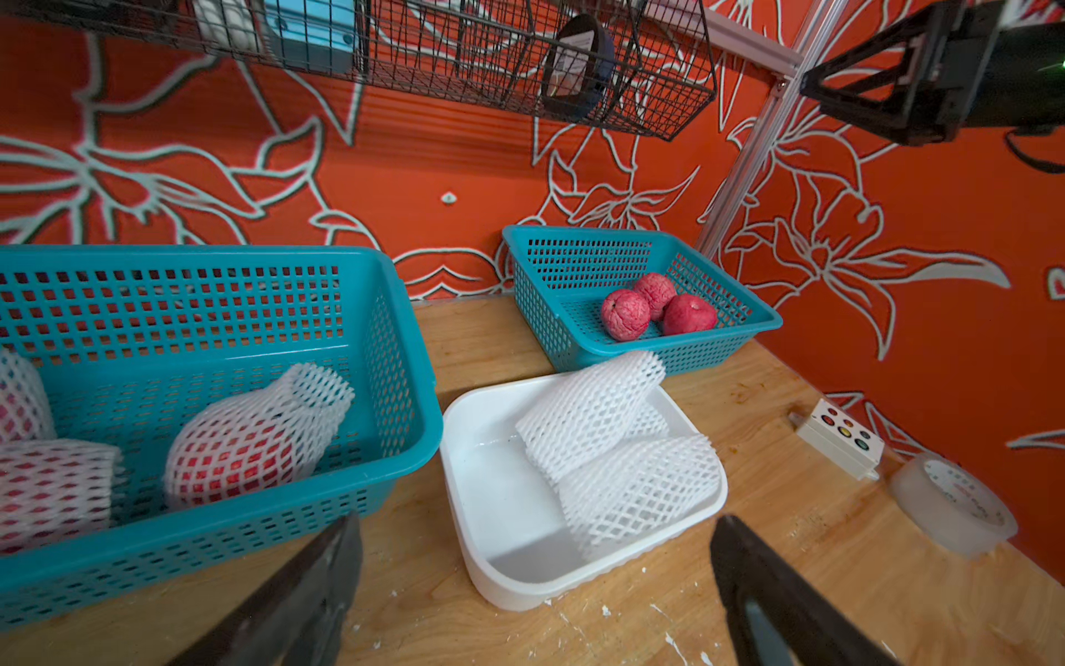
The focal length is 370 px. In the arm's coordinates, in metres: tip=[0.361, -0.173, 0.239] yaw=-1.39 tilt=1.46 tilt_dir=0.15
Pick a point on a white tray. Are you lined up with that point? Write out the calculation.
White tray: at (523, 558)
Going straight down, the gripper lands: below the picture
Error right in the picture ≈ 0.038 m
Error up in the picture ≈ 0.100 m
Picture right, in the arm's axes = (cos(yaw), sin(yaw)) = (cos(-1.39), sin(-1.39)) = (0.180, -0.984)
Picture up, in the arm's axes = (-sin(yaw), cos(yaw)) = (0.984, 0.180)
Move = error right × picture right + error up × picture up = 0.038 × (0.180, -0.984) + 0.100 × (0.984, 0.180) = (0.105, -0.019) m
Target = tip + move = (0.361, -0.173) + (0.105, -0.019) = (0.466, -0.192) m
Distance to move = √(0.105² + (-0.019)²) = 0.107 m
Lined up (within 0.02 m)? 0.107 ≥ 0.02, so no
